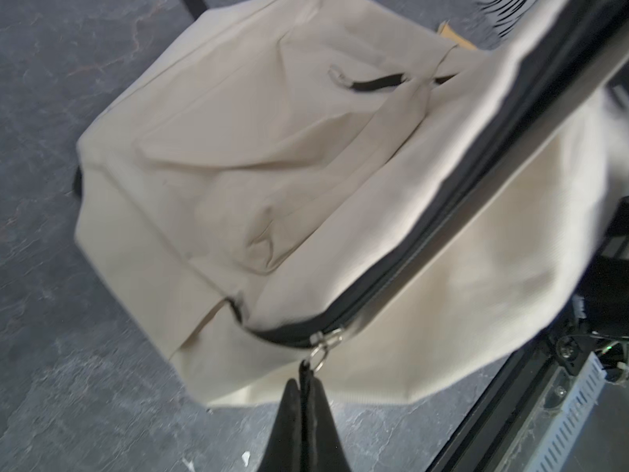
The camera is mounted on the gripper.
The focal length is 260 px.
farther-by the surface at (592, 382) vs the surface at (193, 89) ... 119 mm
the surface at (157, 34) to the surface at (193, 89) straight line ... 97 mm
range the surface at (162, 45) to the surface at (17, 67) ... 138 mm
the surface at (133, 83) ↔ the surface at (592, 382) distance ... 704 mm
